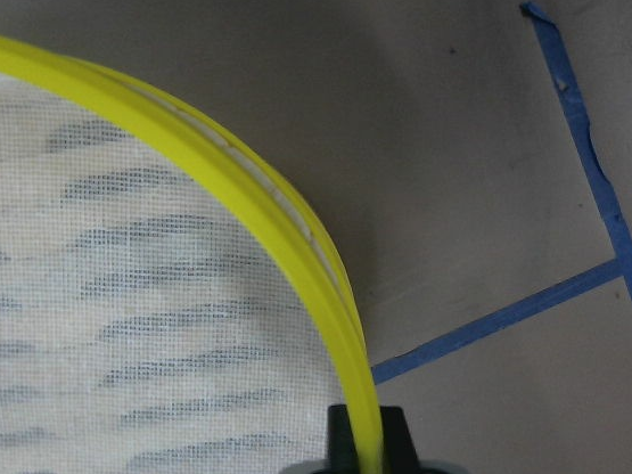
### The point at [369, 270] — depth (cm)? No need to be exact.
25

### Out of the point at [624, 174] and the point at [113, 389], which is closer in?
point at [113, 389]

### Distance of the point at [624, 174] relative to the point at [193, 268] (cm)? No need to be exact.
21

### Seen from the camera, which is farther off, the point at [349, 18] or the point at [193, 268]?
point at [349, 18]

